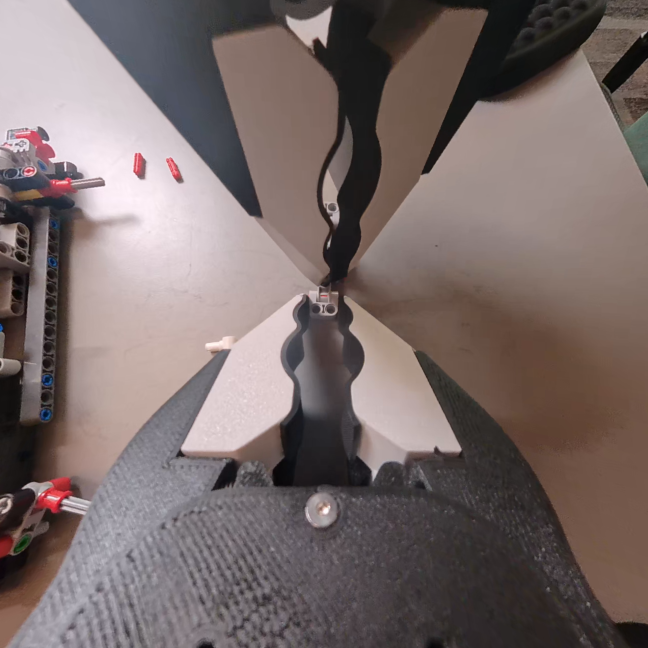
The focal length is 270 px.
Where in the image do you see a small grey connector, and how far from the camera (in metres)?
(324, 304), 0.147 metres

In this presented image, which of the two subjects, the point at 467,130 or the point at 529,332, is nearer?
the point at 529,332

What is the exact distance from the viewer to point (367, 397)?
3.06 inches

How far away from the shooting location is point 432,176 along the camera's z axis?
18.6 centimetres

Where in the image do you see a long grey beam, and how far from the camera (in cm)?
(40,315), 13.5 cm

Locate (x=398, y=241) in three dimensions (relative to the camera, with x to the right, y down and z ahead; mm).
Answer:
(46, -52, 170)

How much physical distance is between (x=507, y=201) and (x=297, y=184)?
172 mm

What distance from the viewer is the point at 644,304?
16.5cm

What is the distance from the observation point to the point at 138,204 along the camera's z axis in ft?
0.552

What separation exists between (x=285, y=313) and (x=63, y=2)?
329 mm

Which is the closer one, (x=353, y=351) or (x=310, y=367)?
(x=353, y=351)

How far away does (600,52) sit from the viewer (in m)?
1.377

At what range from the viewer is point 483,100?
0.208 meters

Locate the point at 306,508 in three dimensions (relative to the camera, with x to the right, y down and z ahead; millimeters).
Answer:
(-3, 34, 51)

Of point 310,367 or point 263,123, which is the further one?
point 310,367

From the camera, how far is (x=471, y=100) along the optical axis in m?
0.078

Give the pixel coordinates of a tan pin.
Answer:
(219,345)

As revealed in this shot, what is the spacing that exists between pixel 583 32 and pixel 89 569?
410 mm

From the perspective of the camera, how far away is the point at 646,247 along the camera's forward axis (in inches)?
6.96

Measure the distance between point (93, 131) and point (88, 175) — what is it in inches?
1.44
